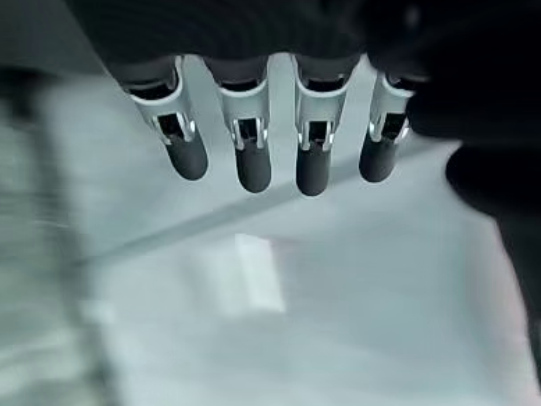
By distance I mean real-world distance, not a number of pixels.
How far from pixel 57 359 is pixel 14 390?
7.1 centimetres

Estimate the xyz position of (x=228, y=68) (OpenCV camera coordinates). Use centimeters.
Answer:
(-1.0, -3.4, 11.8)

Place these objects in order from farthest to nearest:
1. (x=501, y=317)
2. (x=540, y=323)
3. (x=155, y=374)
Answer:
(x=155, y=374) > (x=501, y=317) > (x=540, y=323)

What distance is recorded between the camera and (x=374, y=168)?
217 millimetres

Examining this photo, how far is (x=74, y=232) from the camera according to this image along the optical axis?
0.70 metres

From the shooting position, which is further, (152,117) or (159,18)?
(152,117)

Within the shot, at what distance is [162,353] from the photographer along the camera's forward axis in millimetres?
592

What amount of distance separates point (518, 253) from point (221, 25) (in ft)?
0.27

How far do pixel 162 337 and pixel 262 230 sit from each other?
0.802 feet

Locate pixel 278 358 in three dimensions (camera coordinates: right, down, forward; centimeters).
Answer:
(0.9, 17.1, 46.2)

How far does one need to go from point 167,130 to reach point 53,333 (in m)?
0.66

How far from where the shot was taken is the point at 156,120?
15.3cm

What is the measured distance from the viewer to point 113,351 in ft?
2.18

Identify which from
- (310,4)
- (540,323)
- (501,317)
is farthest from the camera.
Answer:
(501,317)

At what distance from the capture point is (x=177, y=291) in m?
0.56

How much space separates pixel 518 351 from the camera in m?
0.31

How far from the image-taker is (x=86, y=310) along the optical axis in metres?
0.70

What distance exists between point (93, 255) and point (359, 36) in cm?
66.7

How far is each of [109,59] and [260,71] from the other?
55 millimetres

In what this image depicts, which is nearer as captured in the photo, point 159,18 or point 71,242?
point 159,18

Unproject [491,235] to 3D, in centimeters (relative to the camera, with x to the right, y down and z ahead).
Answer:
(16.6, 2.5, 32.1)

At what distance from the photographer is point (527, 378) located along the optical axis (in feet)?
1.02
